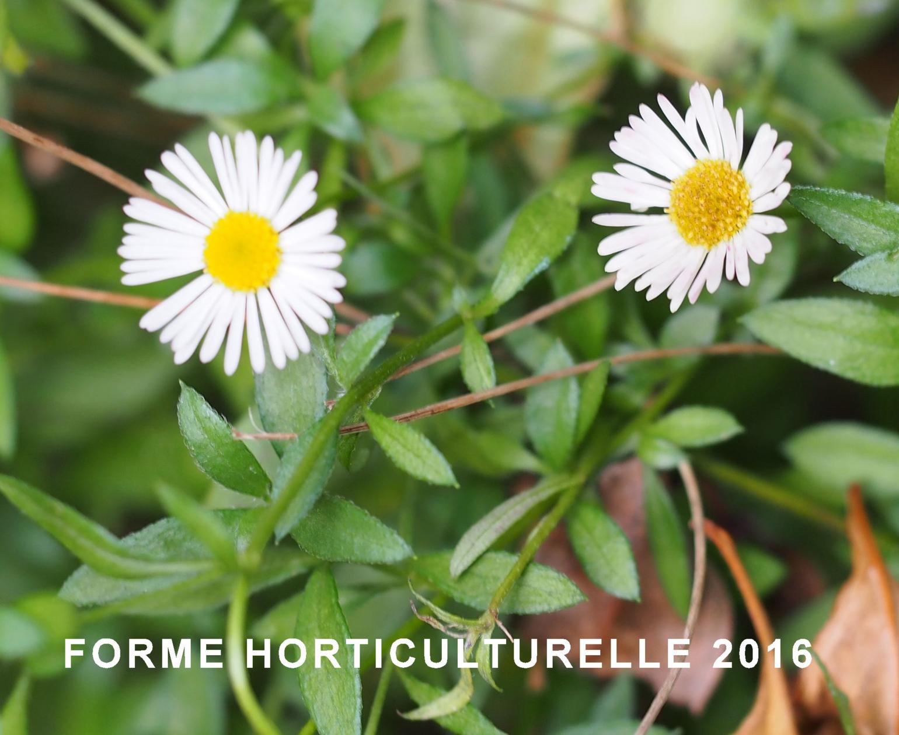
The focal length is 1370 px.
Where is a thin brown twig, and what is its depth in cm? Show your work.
Location: (530, 382)
Opposite edges: (238, 437), (777, 352)
Apparent size = √((777 - 238)² + (437 - 352)²) = 546 px
True size ≈ 5.2 cm
Distance from the camera = focal length · true size / apparent size = 1370 · 5.2 / 546 = 13.0 cm
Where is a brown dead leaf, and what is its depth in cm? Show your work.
Location: (637, 613)
Opposite edges: (600, 479), (701, 709)
Apparent size = √((701 - 600)² + (709 - 479)²) = 251 px
True size ≈ 2.8 cm
Distance from the camera = focal length · true size / apparent size = 1370 · 2.8 / 251 = 15.3 cm
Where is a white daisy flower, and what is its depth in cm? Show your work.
Location: (236, 254)
Opposite edges: (183, 146), (281, 367)
Apparent size = √((281 - 183)² + (367 - 146)²) = 242 px
True size ≈ 2.2 cm
Distance from the camera = focal length · true size / apparent size = 1370 · 2.2 / 242 = 12.5 cm
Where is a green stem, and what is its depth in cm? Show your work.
Location: (334, 427)
Opposite edges: (246, 553), (456, 314)
Apparent size = √((456 - 246)² + (553 - 314)²) = 318 px
True size ≈ 2.7 cm
Distance from the camera = focal length · true size / apparent size = 1370 · 2.7 / 318 = 11.6 cm
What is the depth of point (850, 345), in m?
0.13
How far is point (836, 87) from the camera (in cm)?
17.8
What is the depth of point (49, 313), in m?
0.18
